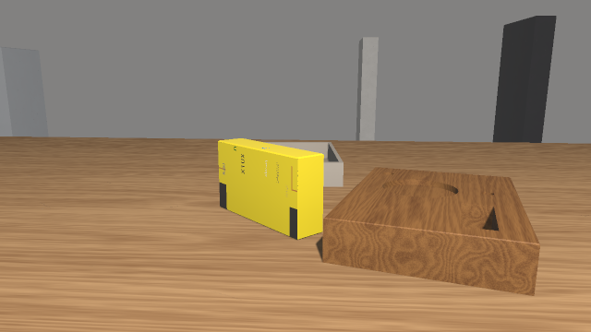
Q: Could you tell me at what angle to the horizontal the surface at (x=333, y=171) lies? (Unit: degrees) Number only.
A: 90
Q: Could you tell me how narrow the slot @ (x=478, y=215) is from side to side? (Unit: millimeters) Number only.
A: 18
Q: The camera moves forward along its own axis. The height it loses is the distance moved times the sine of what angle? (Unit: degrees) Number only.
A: 12
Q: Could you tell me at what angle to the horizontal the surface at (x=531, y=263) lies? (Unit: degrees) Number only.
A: 90
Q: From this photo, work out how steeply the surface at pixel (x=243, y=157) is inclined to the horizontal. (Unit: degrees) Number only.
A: 90
